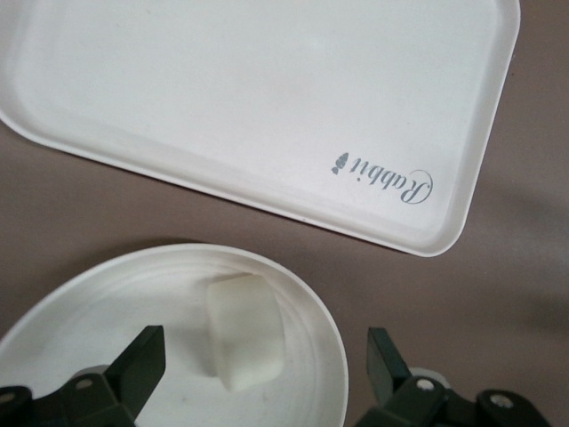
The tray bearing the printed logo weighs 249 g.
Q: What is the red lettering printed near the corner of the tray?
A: The lettering is grey rather than red, and it reads "Rabbit".
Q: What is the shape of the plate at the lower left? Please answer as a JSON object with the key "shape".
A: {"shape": "round"}
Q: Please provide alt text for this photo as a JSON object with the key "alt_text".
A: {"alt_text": "A robot gripper above a brown surface holding a white tray and a round white plate with a pale block-shaped item on it."}
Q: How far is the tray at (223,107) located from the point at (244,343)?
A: 13.2 centimetres
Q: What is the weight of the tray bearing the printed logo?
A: 249 g
